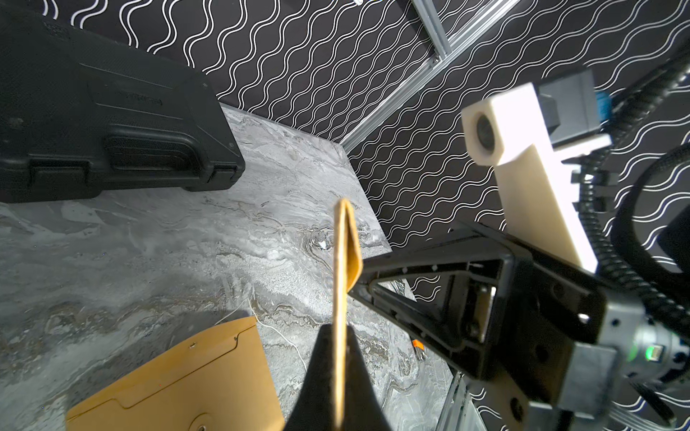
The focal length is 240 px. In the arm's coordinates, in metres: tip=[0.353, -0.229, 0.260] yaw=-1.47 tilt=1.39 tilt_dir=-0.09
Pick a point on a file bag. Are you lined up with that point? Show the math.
File bag: pixel (340, 269)
Where the gripper would land if it went straight down: (140, 421)
Error right in the image ≈ -0.022 m (measured parallel to the ground, though from here the point appears right of the landing spot)
Error up in the image ≈ 0.010 m
Image right, in the arm's axes = (cos(yaw), sin(yaw)) = (cos(-1.47), sin(-1.47)) = (0.101, -0.995)
Image up, in the arm's axes = (-sin(yaw), cos(yaw)) = (0.995, 0.101)
Move = error right × image right + error up × image up = -0.022 × (0.101, -0.995) + 0.010 × (0.995, 0.101) = (0.008, 0.023) m
Target = tip + move = (0.353, -0.229) + (0.008, 0.023) = (0.361, -0.206) m
Length of the move = √(0.008² + 0.023²) = 0.024 m
Lined up (within 0.02 m)? 0.024 ≥ 0.02, so no
